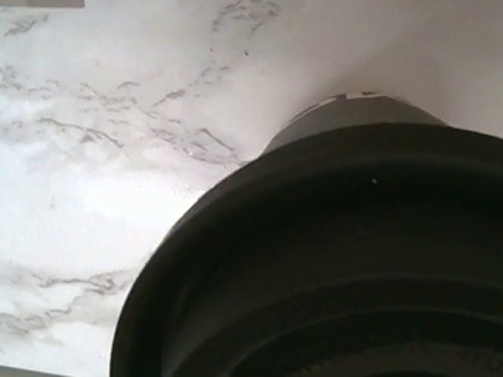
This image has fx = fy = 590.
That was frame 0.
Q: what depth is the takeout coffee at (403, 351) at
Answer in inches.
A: 2.7 inches
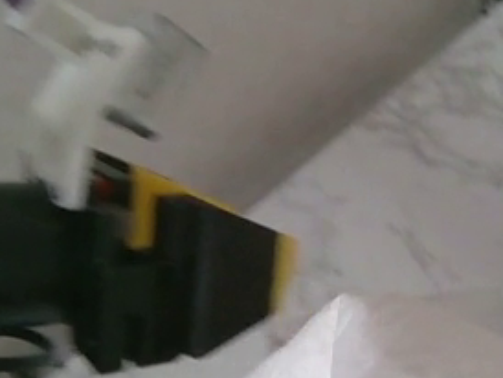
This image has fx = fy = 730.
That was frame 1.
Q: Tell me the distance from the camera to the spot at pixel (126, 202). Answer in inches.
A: 11.1 inches
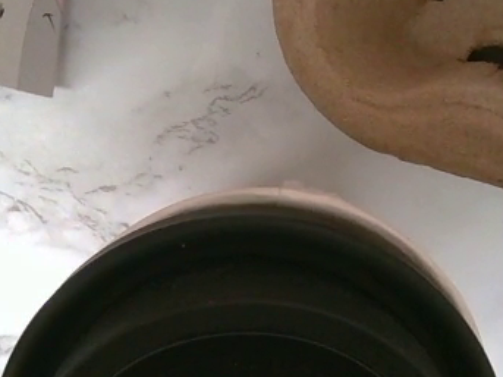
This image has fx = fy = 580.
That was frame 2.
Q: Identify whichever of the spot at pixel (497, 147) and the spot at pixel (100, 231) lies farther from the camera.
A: the spot at pixel (100, 231)
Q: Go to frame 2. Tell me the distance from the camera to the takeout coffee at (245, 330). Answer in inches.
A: 3.1 inches
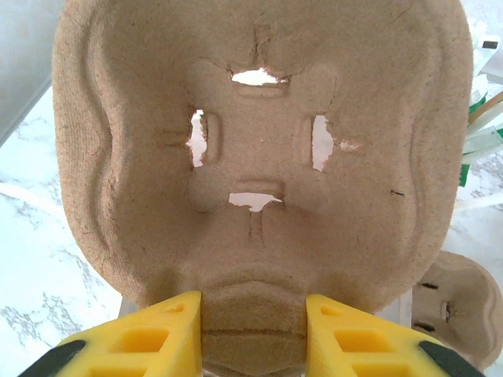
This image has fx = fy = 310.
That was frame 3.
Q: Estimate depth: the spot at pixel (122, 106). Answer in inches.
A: 3.1 inches
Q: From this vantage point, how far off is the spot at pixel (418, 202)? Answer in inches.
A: 3.4 inches
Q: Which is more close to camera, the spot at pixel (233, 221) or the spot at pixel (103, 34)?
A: the spot at pixel (103, 34)
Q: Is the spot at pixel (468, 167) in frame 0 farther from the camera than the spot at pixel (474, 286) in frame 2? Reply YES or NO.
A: NO
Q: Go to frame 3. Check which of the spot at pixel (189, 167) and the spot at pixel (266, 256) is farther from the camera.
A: the spot at pixel (189, 167)
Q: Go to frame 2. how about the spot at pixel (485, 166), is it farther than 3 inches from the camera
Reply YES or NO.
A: YES
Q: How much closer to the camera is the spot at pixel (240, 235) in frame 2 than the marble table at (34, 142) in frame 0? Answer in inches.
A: 4.9 inches
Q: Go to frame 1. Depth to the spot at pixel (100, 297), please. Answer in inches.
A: 10.4 inches
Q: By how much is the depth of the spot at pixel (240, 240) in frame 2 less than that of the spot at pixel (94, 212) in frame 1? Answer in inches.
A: 6.9 inches
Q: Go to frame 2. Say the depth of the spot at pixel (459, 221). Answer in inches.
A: 8.4 inches
